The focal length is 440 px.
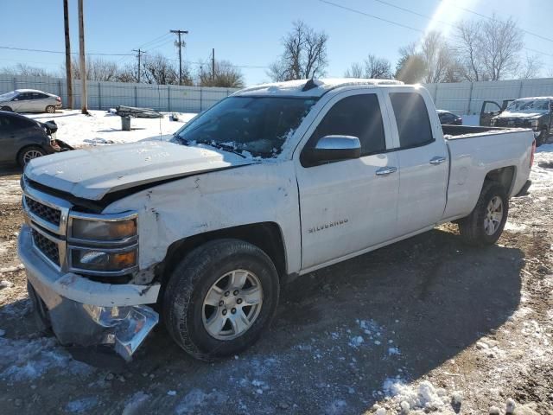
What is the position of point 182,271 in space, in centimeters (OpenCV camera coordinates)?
(-60, 41, 283)

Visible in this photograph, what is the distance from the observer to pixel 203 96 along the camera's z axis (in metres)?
42.4

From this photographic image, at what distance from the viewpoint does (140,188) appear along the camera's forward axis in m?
2.66

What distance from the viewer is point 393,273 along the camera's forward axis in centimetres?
483

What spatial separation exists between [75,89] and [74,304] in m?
39.7

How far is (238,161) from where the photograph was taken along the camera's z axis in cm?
321

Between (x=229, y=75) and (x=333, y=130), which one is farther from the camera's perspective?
(x=229, y=75)

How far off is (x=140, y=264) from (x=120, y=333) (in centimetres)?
43

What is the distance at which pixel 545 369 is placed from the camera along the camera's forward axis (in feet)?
10.6

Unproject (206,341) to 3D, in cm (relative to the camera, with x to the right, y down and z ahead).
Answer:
(-48, 90, 299)

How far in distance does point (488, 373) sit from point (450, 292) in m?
1.34

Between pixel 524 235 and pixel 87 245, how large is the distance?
6018 mm

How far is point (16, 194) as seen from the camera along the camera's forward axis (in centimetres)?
781

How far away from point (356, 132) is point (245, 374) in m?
2.20

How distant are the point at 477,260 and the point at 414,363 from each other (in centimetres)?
256

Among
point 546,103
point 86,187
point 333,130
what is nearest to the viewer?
point 86,187

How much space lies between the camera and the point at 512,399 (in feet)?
9.47

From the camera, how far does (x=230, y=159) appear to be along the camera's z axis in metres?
3.24

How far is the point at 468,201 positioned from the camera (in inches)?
201

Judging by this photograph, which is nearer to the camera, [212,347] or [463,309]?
[212,347]

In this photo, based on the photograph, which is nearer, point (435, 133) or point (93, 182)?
point (93, 182)

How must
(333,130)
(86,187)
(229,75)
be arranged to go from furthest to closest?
(229,75), (333,130), (86,187)

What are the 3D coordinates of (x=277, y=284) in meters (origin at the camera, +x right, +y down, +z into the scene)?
(0.01, 0.57, 3.31)
